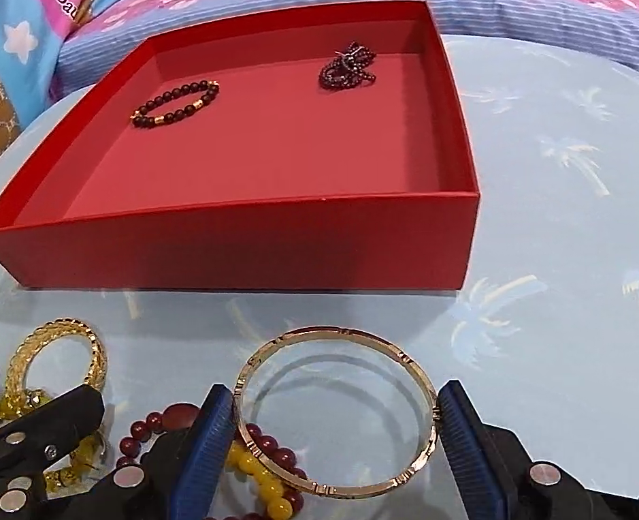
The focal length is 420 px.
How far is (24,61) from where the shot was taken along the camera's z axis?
0.376 m

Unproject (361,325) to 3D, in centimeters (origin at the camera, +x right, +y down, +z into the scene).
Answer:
(1.6, 2.5, 16.0)

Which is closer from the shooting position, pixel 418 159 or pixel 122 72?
pixel 418 159

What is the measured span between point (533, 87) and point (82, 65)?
51.2cm

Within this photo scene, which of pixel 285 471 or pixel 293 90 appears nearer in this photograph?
pixel 285 471

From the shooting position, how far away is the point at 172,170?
24.9cm

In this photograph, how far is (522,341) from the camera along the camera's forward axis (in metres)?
0.144

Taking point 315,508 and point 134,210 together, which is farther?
point 134,210

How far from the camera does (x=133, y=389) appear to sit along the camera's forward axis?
15.7cm

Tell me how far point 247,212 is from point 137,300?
8.6 cm

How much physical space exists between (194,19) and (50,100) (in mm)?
232

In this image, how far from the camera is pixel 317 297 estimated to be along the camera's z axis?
0.171m

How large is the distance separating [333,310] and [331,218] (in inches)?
1.75

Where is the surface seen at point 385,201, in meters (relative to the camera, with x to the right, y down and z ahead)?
(0.020, -0.018, 0.129)

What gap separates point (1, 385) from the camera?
0.548 ft

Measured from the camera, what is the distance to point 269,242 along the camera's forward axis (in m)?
0.150

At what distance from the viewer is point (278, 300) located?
0.569 ft
